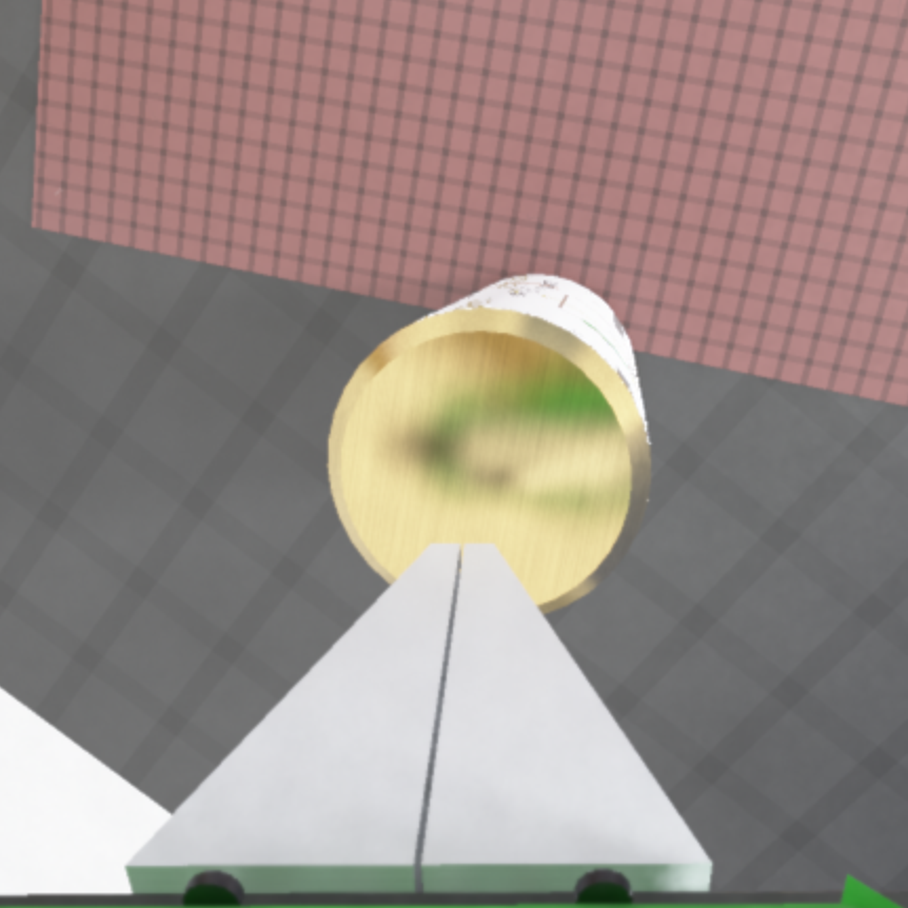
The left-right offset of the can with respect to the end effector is 0.6 centimeters right.
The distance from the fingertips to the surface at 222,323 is 18.4 centimeters.
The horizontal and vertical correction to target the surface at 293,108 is 6.5 centimeters left and 6.4 centimeters up.
